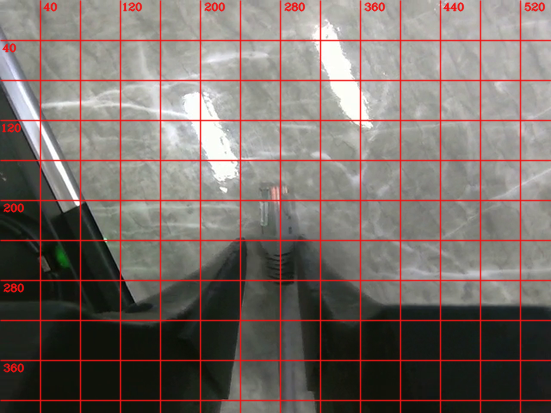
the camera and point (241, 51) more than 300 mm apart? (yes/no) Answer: No
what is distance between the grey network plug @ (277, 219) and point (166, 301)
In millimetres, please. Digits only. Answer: 71
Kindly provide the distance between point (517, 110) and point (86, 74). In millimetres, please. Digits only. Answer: 185
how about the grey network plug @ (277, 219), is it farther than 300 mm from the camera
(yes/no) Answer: No
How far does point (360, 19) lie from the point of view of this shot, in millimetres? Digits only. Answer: 138
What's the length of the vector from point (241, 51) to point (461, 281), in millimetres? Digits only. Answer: 138
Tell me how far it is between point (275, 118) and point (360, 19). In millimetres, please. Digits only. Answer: 53
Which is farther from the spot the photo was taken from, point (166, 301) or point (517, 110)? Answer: point (517, 110)
